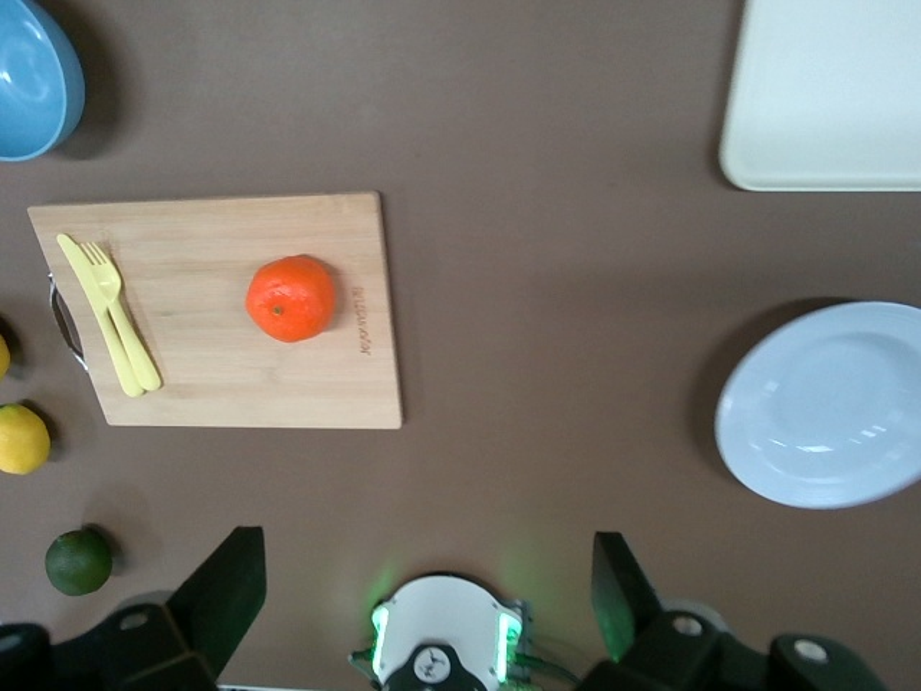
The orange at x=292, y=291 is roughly 3 inches across.
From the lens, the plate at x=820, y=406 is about 21 inches away.
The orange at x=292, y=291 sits 18 inches from the camera.
